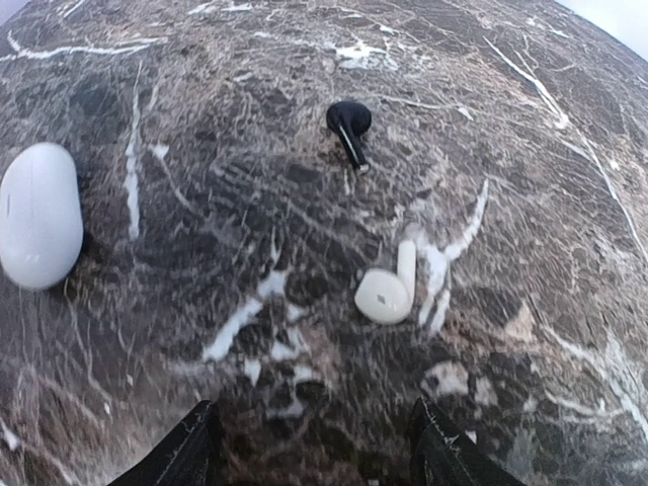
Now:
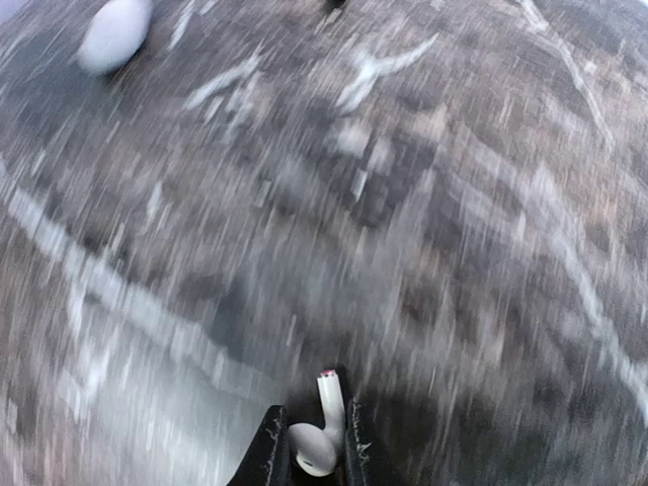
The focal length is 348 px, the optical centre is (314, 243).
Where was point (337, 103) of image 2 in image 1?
[419, 346]
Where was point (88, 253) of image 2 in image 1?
out of view
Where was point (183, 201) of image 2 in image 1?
out of view
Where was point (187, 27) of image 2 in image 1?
[142, 209]
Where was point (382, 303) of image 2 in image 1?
out of view
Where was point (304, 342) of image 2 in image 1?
out of view
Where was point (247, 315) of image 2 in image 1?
out of view
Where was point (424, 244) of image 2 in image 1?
[535, 478]
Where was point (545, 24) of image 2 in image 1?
[566, 121]
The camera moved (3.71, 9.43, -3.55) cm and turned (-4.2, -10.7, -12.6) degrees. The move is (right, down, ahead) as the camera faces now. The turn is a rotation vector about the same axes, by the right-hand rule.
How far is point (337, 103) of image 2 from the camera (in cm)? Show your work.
Match in image 1: (419, 346)
Lens distortion: too large to triangulate
Depth by eye ≈ 13.8 cm
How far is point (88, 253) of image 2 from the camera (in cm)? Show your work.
Match in image 1: out of view, so can't triangulate
Depth by eye ≈ 12.4 cm
